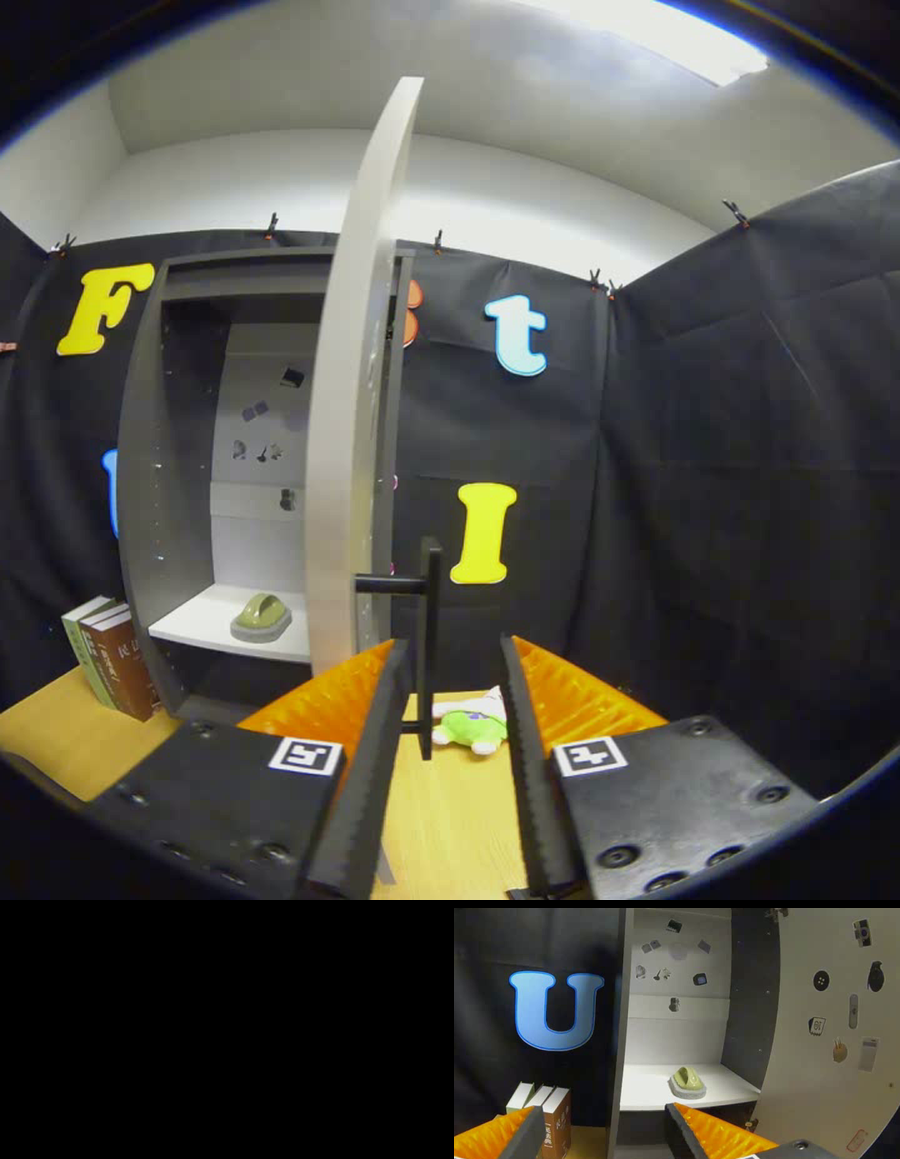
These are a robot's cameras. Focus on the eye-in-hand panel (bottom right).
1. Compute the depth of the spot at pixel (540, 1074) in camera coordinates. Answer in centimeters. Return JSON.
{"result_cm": 82.4}
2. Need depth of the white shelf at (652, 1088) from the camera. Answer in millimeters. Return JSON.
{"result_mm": 626}
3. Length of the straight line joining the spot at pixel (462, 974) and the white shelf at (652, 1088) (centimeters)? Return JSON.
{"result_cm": 75.7}
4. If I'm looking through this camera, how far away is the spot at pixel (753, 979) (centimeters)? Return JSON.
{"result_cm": 70.5}
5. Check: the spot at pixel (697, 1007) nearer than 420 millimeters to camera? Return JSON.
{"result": false}
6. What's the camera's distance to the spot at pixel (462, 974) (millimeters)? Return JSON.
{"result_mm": 605}
